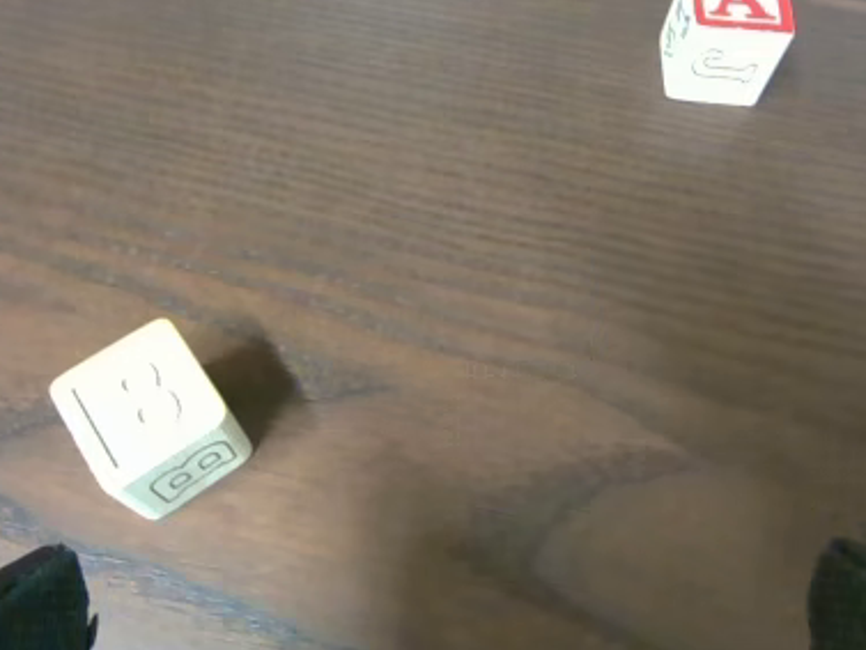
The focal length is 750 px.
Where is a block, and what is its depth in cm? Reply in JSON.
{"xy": [159, 437], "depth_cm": 15.8}
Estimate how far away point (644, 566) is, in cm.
17.8
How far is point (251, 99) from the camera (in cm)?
23.7
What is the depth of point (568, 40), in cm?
25.2
